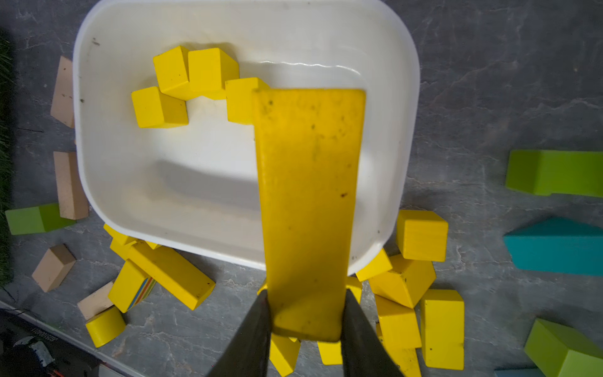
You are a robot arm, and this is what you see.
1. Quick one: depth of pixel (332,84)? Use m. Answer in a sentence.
The depth is 0.183 metres.
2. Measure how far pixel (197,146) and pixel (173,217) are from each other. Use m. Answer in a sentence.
It's about 0.069 metres.
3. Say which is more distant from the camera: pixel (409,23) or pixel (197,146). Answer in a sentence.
I think pixel (197,146).
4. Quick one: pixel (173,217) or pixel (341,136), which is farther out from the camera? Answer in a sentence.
The farther one is pixel (173,217).
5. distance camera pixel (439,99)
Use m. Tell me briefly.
0.171 metres, roughly.
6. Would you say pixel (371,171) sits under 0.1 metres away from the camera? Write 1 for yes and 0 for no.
0
